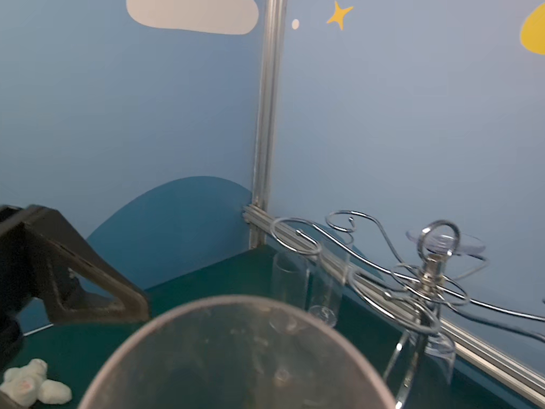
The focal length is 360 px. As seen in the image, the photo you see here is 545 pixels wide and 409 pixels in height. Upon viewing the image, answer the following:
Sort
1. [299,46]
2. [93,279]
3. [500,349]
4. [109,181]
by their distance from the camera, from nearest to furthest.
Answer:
[93,279], [500,349], [109,181], [299,46]

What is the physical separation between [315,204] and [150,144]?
40.3cm

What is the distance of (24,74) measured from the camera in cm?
54.0

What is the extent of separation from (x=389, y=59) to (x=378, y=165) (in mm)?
184

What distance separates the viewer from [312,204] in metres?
0.886

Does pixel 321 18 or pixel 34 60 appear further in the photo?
pixel 321 18

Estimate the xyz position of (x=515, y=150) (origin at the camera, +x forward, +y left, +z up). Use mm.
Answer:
(570, -349, 76)

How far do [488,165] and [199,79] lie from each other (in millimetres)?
556

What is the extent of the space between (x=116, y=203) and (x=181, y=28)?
0.365 m

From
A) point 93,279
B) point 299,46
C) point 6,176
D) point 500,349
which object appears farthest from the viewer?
point 299,46

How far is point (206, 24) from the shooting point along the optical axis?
736 mm

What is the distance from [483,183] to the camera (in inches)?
24.01

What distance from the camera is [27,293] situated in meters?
0.194

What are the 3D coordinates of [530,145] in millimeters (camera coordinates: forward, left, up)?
(556, -360, 80)

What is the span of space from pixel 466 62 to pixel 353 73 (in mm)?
204

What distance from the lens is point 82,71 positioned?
0.600 metres

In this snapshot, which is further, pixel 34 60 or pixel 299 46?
pixel 299 46

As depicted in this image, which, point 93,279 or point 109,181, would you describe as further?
point 109,181

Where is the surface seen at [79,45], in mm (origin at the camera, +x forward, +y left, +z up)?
(584, 341, 263)

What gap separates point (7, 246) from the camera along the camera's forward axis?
0.561ft

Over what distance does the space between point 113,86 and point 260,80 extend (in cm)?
37.0

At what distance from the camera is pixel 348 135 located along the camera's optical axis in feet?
2.527

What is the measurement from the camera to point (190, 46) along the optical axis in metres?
0.729
